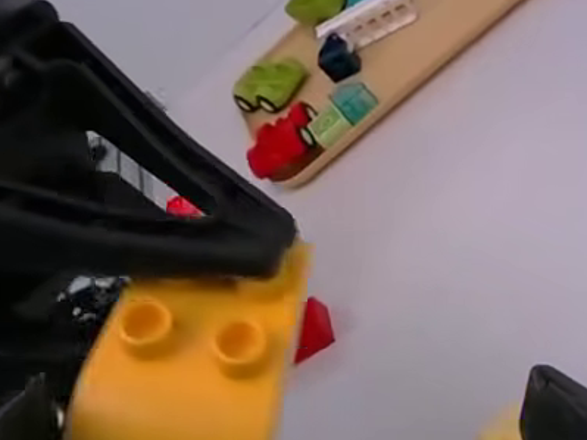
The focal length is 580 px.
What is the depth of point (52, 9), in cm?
13.7
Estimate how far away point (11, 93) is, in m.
0.124
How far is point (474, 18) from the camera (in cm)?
51.1
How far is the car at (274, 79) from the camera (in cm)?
65.8
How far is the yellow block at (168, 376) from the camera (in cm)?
9.5
